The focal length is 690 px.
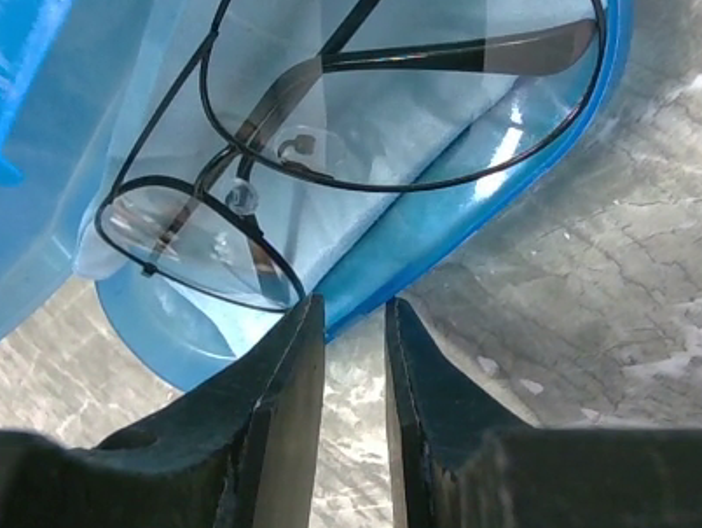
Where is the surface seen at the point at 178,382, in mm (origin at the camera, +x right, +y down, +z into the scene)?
(-47, 32, 191)

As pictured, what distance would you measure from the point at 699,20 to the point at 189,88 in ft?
0.295

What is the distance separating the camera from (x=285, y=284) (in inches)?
6.17

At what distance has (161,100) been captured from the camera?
13.1cm

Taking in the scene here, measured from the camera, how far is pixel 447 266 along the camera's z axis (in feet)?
0.491

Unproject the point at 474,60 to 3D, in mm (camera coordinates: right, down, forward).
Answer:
(22, -36, 119)

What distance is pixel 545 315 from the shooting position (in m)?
0.139

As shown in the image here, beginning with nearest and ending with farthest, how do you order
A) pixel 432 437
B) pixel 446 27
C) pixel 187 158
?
pixel 432 437 < pixel 446 27 < pixel 187 158

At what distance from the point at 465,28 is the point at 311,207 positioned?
4.9 centimetres

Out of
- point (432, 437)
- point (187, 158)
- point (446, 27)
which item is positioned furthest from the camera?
point (187, 158)

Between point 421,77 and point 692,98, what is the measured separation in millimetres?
46

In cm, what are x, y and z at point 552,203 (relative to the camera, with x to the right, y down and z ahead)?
(3.8, -1.2, 12.9)

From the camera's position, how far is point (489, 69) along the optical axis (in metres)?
0.119

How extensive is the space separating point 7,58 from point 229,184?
0.062 m

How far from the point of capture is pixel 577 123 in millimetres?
116

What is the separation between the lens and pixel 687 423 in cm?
12.9

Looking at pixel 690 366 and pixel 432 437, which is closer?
pixel 432 437

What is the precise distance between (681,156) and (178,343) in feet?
0.430

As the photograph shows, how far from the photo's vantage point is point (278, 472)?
0.082 metres

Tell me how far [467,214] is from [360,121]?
28 mm

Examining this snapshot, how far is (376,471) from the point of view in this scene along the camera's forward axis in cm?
19.0

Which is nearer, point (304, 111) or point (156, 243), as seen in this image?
point (304, 111)

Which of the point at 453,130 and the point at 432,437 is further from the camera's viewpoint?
the point at 453,130
